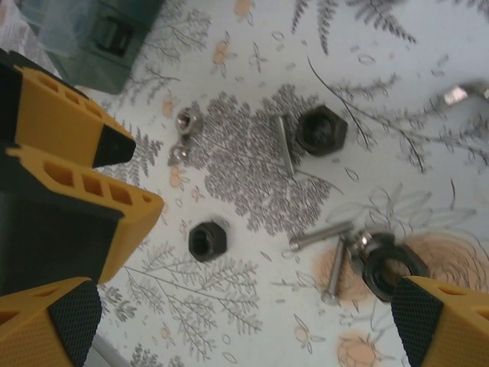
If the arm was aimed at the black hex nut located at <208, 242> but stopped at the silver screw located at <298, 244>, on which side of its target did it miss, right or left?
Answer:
right
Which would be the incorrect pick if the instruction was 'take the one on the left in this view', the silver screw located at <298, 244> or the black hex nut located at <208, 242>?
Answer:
the silver screw
